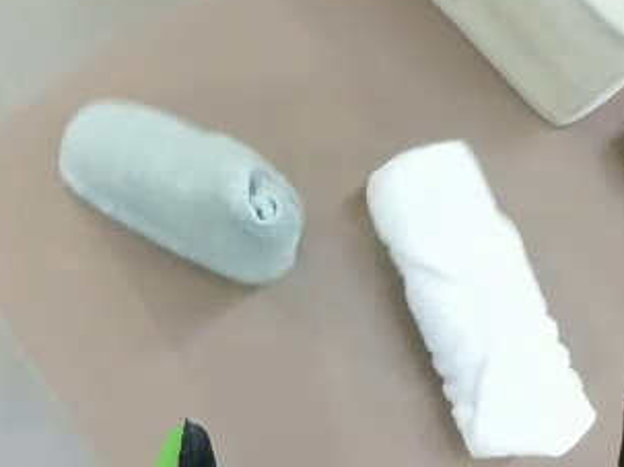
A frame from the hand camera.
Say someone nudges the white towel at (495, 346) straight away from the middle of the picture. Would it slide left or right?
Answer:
right
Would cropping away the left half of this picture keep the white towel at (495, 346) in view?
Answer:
yes
